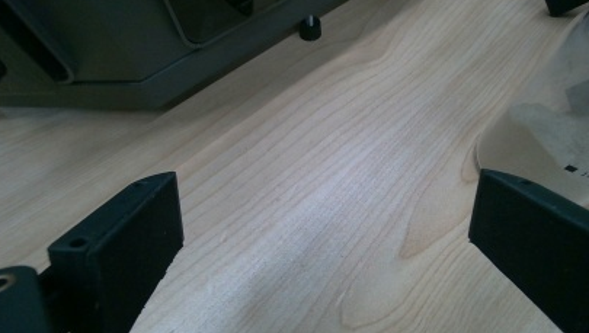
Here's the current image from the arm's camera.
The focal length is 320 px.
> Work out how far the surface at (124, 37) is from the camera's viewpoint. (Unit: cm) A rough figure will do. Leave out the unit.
14
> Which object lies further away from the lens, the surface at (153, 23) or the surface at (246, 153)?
surface at (246, 153)
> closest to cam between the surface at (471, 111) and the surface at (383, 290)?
surface at (383, 290)
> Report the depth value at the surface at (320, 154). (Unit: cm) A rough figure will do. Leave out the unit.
17
